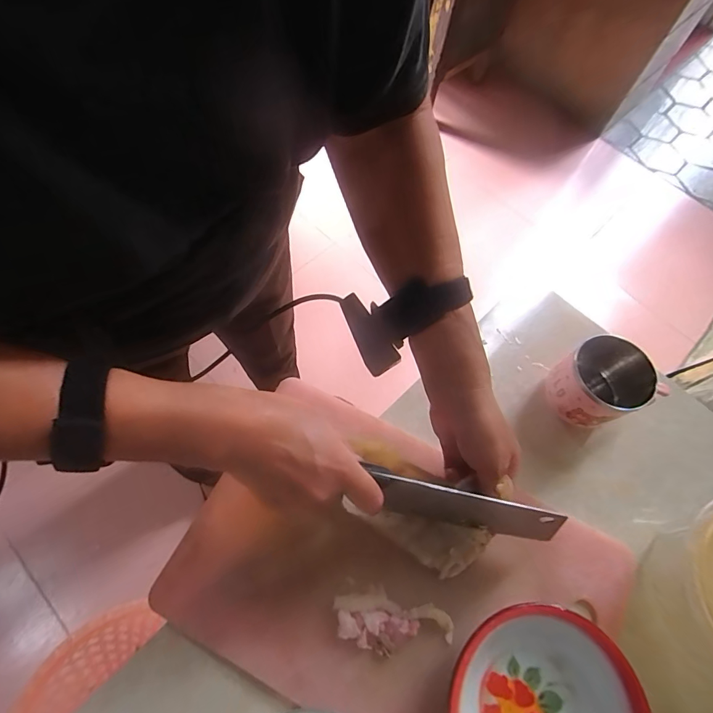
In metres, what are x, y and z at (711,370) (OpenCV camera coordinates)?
(0.985, 0.039, 1.175)

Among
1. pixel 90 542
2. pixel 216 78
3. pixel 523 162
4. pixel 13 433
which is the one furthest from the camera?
pixel 523 162

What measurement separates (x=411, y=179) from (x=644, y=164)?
1.987 m

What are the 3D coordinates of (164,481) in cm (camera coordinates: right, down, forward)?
(-48.9, 31.8, 107.8)

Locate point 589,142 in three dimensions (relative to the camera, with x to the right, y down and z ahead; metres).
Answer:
(0.925, -0.849, 1.678)

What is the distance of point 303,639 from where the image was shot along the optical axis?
0.362 metres

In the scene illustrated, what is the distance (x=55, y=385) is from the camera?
9.30 inches

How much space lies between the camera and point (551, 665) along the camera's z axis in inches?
14.02

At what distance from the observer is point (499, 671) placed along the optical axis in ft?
1.178

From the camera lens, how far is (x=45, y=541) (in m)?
1.000

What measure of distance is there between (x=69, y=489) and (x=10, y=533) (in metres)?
0.170

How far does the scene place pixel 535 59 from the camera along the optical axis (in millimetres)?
1558

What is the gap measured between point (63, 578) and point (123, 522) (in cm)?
16.1

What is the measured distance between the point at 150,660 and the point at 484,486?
324 mm

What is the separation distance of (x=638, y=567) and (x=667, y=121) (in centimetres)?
237.5

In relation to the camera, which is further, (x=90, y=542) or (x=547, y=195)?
(x=547, y=195)

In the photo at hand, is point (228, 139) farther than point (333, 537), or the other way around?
point (333, 537)

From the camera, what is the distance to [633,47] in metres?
1.442

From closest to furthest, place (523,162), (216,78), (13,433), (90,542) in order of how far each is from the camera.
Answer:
(216,78) < (13,433) < (90,542) < (523,162)

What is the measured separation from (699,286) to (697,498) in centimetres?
139.0

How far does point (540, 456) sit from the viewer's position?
0.459 metres

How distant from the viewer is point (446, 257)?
320 mm

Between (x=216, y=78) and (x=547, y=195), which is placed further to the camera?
(x=547, y=195)
